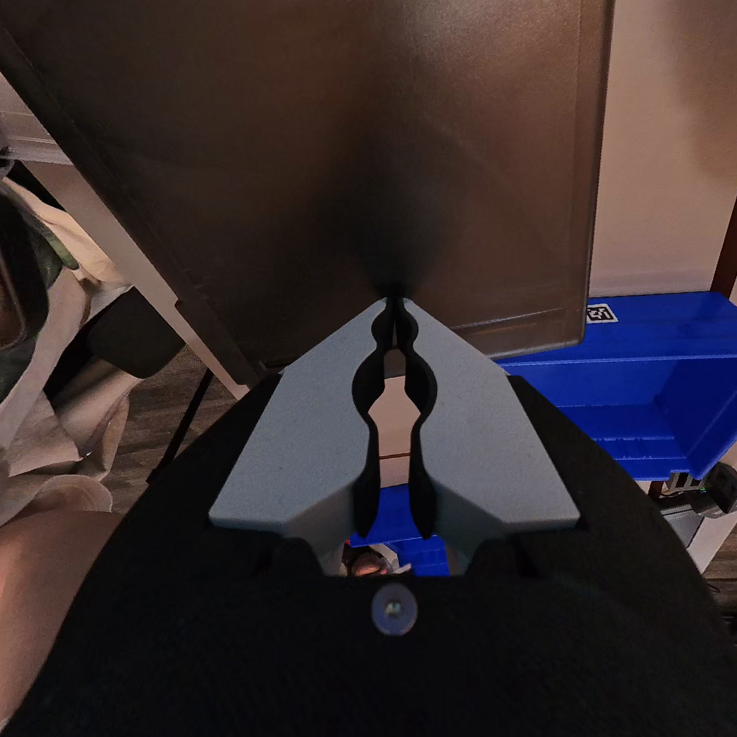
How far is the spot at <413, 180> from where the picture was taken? The spot at <413, 180> sits about 0.117m away.
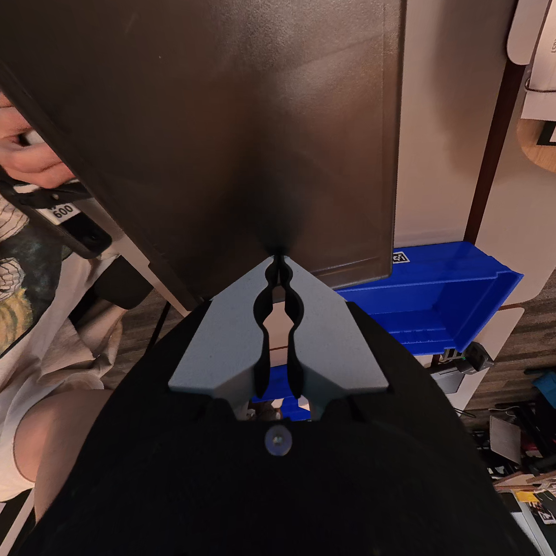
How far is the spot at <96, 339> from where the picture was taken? The spot at <96, 339> sits about 0.588m away.
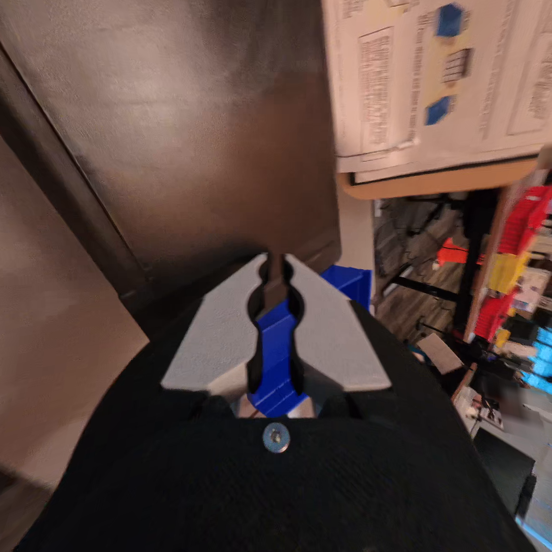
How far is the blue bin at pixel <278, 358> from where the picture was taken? The blue bin at pixel <278, 358> sits about 0.534m away.
